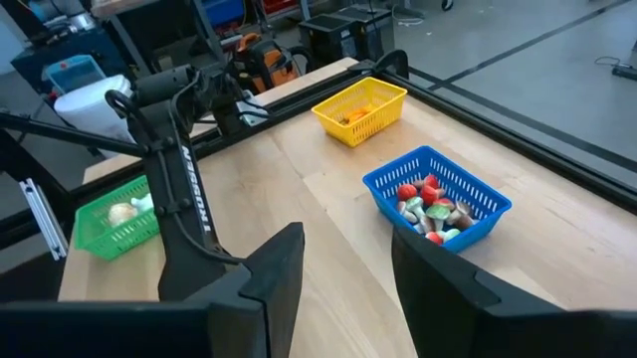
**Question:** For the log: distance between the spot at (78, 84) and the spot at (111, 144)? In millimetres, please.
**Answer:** I get 2094 mm.

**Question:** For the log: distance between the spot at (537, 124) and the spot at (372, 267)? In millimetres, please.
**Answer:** I get 1829 mm.

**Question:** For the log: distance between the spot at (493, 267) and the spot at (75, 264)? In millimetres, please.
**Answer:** I get 637 mm.

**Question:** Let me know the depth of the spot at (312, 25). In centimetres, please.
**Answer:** Maybe 232.0 cm.

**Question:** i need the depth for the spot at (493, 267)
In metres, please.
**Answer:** Depth: 0.372 m.

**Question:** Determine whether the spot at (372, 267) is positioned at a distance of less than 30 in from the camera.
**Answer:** Yes

